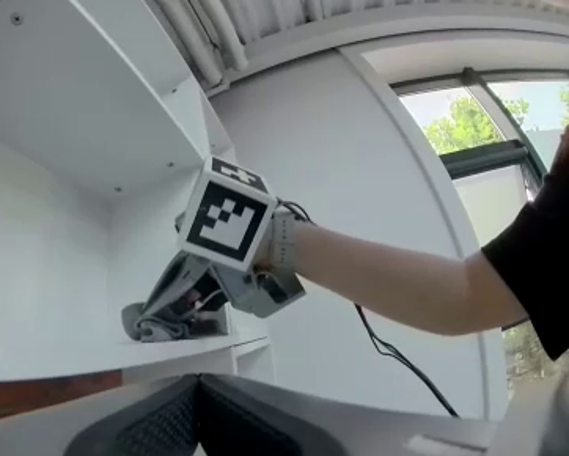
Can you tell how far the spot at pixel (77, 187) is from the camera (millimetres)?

339 millimetres

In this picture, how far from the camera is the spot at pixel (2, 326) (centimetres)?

14.0 centimetres

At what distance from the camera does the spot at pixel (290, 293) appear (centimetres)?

25.2 centimetres

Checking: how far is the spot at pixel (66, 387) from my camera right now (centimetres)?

23.5 centimetres

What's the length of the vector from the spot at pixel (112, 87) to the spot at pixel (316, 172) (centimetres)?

98.0 centimetres

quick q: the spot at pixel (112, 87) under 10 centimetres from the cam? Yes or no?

no

